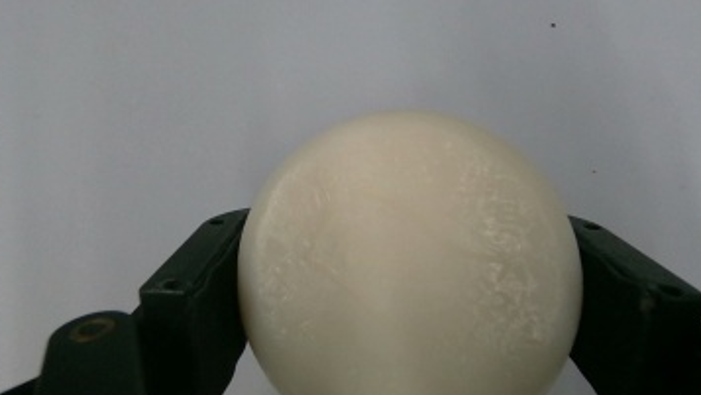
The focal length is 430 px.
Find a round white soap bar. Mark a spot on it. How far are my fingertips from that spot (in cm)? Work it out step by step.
Where the fingertips would meet: at (388, 229), depth ~ 11.2 cm
Round white soap bar: at (411, 266), depth ~ 6.2 cm
Forward = object depth - fingertip depth = 6.2 - 11.2 = -5.0 cm
Right of the fingertips ~ -0.1 cm
Down from the fingertips ~ 0.2 cm
Total distance = sqrt(forward**2 + right**2 + down**2) = sqrt((-5.0)**2 + (-0.1)**2 + 0.2**2) = 5.0 cm
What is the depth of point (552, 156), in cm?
12.1
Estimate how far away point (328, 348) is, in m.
0.061
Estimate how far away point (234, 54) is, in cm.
13.0
